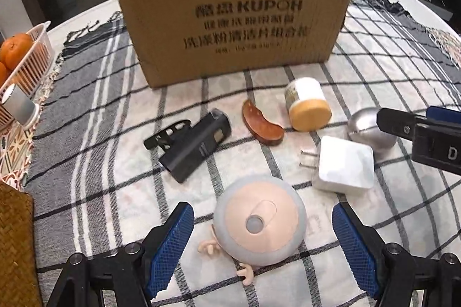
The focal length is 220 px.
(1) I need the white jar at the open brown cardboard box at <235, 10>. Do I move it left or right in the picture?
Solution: Left
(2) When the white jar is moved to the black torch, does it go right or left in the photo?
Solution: Left
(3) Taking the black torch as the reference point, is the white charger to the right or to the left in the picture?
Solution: Right
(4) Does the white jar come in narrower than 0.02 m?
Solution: No
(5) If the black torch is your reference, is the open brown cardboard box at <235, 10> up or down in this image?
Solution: Up
